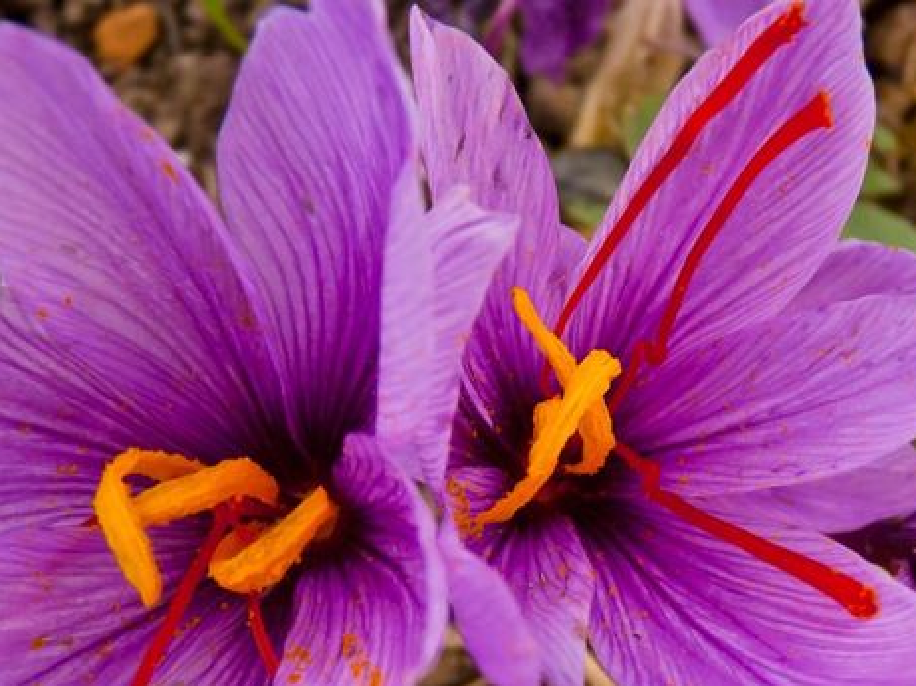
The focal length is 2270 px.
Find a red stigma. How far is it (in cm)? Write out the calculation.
Pixel: (718, 219)
Edges: (611, 405), (817, 92)
Apparent span = sqrt((817 - 611)^2 + (405 - 92)^2) = 375 px
Actual span: about 2.9 cm
Depth = focal length * actual span / apparent span = 2270 * 2.9 / 375 = 17.6 cm
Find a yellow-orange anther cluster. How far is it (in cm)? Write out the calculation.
Pixel: (195, 498)
Edges: (96, 504), (326, 534)
Apparent span = sqrt((326 - 96)^2 + (534 - 504)^2) = 232 px
Actual span: about 1.8 cm
Depth = focal length * actual span / apparent span = 2270 * 1.8 / 232 = 17.6 cm
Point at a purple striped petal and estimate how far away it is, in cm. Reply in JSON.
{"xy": [112, 246], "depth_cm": 17.0}
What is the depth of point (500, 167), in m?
0.178
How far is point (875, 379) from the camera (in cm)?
17.7
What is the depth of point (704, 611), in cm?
17.8
